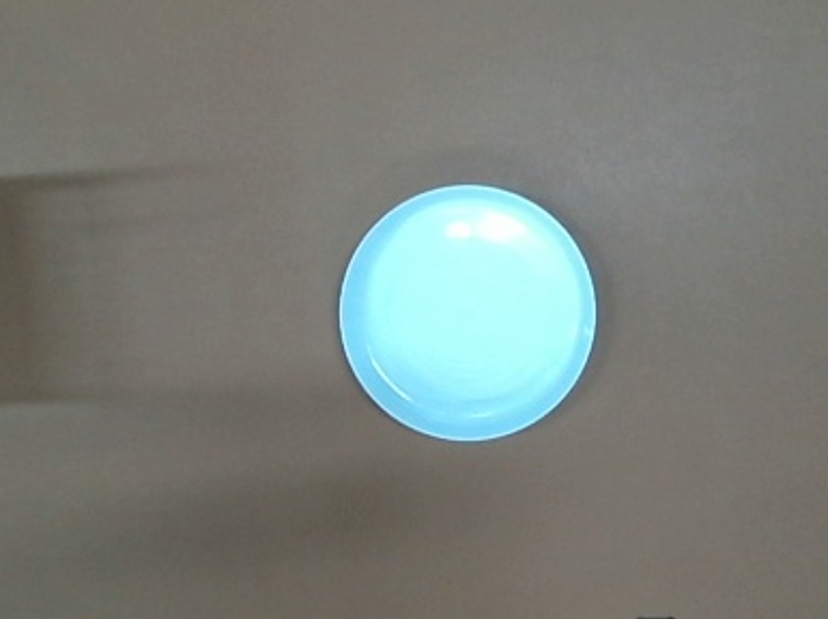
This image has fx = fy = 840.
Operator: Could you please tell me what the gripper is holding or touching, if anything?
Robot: The gripper doesn't appear to be holding or touching anything in view.
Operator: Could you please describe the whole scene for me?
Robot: A round, shiny, pale blue plate sits on a plain brownish-grey surface, with nothing on it. Soft shadows fall across the surface on the left, and a small dark shape just shows at the bottom edge of the photo.
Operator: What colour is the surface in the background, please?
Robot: The surface is a brownish grey.
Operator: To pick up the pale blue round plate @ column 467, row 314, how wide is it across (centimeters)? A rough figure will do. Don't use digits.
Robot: Eighteen centimetres.
